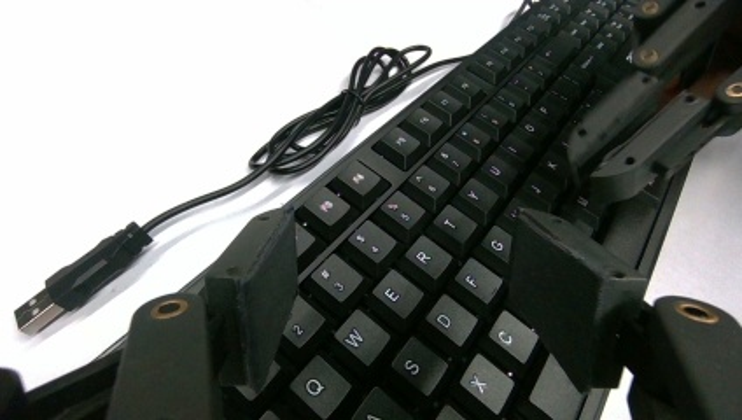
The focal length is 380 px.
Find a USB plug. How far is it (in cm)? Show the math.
Location: (77, 280)
Opposite edges: (70, 265), (92, 292)
Size in pixels = √((92 − 70)² + (292 − 265)²) = 35 px
Real size ≈ 1.2 cm
Distance from the camera = focal length × real size / size in pixels = 380 × 1.2 / 35 = 13.0 cm
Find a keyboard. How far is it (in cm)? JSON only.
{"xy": [410, 345], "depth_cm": 12.0}
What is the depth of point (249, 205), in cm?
16.6
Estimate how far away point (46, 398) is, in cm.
5.4
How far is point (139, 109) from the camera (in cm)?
19.1
